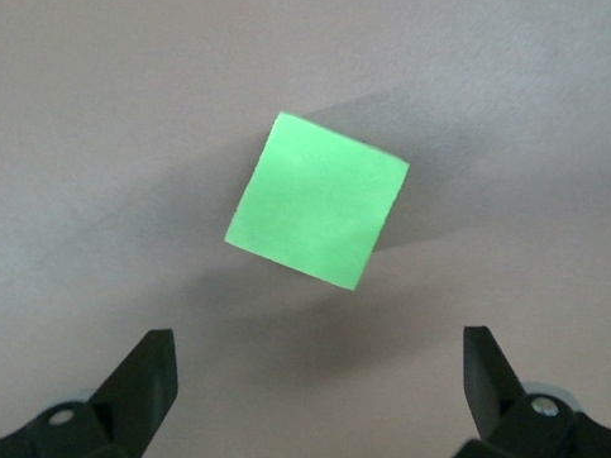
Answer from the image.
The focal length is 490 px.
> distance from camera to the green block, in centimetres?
The green block sits about 20.3 centimetres away.
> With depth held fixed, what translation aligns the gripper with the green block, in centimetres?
Just 0.2 centimetres left and 4.0 centimetres up.
